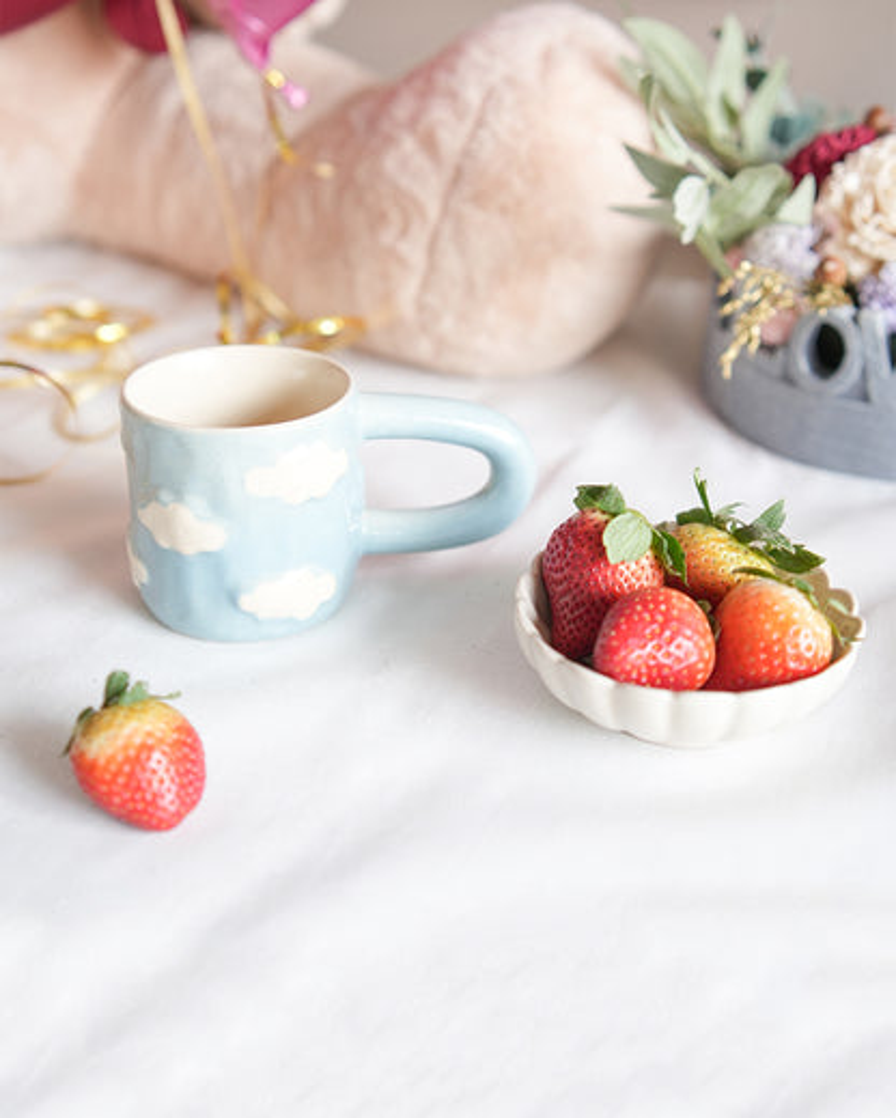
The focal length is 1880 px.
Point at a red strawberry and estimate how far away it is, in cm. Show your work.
Pixel: (595, 565)
Edges: (563, 653), (619, 492)
Span in the image = sqrt((619 - 563)^2 + (653 - 492)^2) = 170 px
Actual span ≈ 5.6 cm
Distance = focal length * actual span / span in the image = 1880 * 5.6 / 170 = 61.9 cm
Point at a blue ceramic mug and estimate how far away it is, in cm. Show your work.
Pixel: (285, 483)
Edges: (134, 500), (530, 462)
Span in the image = sqrt((530 - 134)^2 + (500 - 462)^2) = 398 px
Actual span ≈ 13.7 cm
Distance = focal length * actual span / span in the image = 1880 * 13.7 / 398 = 64.7 cm
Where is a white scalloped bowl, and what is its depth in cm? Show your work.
Pixel: (679, 705)
Edges: (533, 666), (834, 692)
Span in the image = sqrt((834 - 533)^2 + (692 - 666)^2) = 302 px
Actual span ≈ 9.5 cm
Distance = focal length * actual span / span in the image = 1880 * 9.5 / 302 = 59.1 cm
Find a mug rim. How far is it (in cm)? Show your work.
Pixel: (231, 356)
Edges: (119, 395), (352, 378)
Span in the image = sqrt((352 - 119)^2 + (395 - 378)^2) = 234 px
Actual span ≈ 8.1 cm
Distance = focal length * actual span / span in the image = 1880 * 8.1 / 234 = 65.1 cm
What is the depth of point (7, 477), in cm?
78.7
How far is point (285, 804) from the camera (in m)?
0.59
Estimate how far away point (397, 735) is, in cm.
62.5
